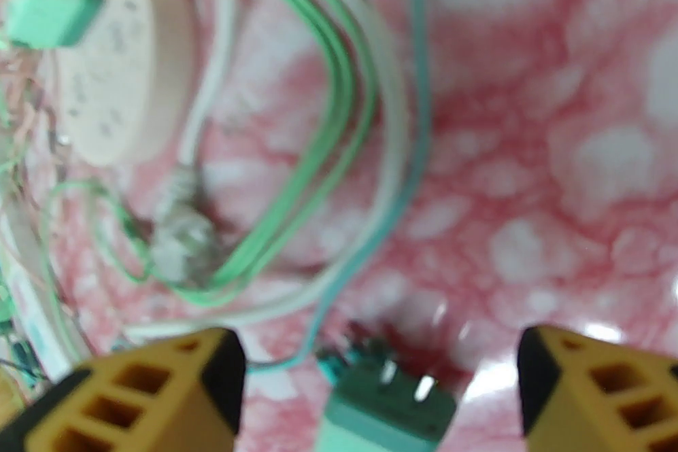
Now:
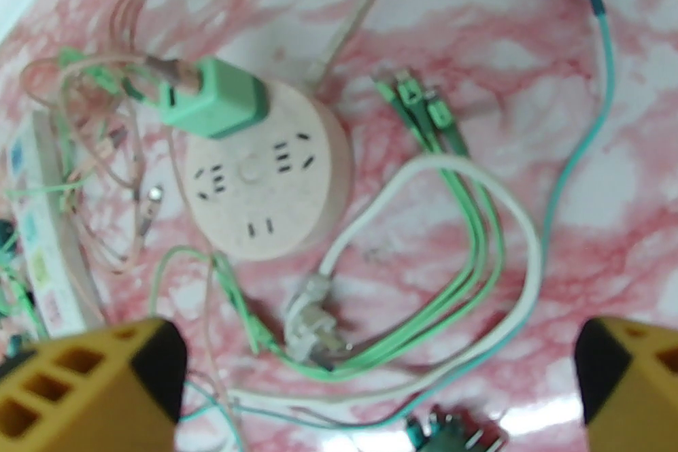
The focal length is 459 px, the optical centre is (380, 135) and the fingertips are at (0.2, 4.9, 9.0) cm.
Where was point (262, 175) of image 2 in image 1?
[106, 64]
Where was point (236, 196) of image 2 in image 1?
[92, 98]
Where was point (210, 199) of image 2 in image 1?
[77, 113]
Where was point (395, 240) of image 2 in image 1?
[249, 98]
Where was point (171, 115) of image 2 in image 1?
[10, 27]
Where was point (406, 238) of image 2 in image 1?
[260, 92]
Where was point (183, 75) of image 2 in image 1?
out of view
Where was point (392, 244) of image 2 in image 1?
[248, 104]
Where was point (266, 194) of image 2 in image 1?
[111, 84]
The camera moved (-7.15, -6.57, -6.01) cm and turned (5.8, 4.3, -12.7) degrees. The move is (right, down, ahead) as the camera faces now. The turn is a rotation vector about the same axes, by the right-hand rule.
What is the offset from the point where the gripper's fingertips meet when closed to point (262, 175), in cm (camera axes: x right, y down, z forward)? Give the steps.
In image 1: (106, 64)
Lens distortion: too large to triangulate
Depth by eye ~ 23.6 cm
Right of the camera ~ -6.3 cm
Down from the camera ~ 2.1 cm
Offset = (right, down, depth) - fingertips = (-6.3, 2.1, 23.6) - (0.2, 4.9, 9.0) = (-6.5, -2.8, 14.6) cm
Between the fingers? no
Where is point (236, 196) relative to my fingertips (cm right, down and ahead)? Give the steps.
In image 1: (92, 98)
Lens distortion: too large to triangulate
Depth by eye ~ 24.1 cm
Right of the camera ~ -7.9 cm
Down from the camera ~ 3.4 cm
Offset = (right, down, depth) - fingertips = (-7.9, 3.4, 24.1) - (0.2, 4.9, 9.0) = (-8.1, -1.5, 15.1) cm
Between the fingers? no
